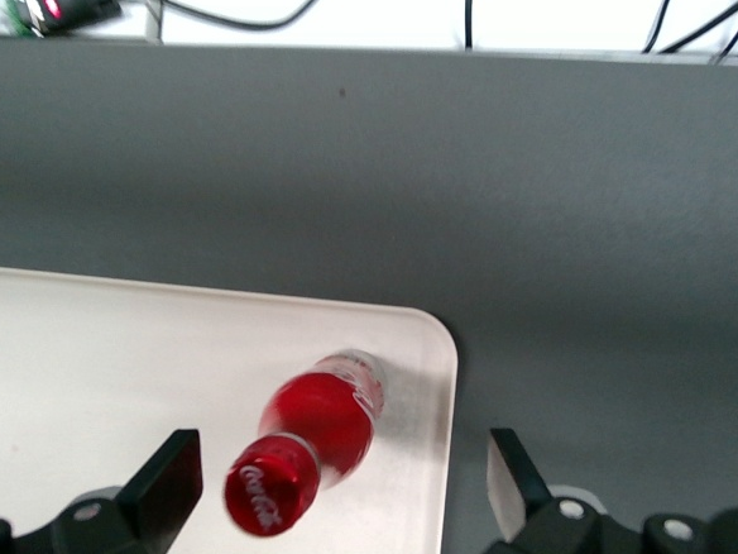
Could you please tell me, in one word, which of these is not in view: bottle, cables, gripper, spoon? Spoon
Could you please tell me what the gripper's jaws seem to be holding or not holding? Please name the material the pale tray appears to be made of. The pale tray appears to be made of smooth plastic.
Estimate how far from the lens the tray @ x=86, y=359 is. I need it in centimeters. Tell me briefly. Roughly 35.4 cm from the viewpoint.
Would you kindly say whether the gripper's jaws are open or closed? Open, wide apart
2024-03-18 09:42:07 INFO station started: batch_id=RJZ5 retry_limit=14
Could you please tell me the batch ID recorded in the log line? The batch ID recorded in the log line is RJZ5.
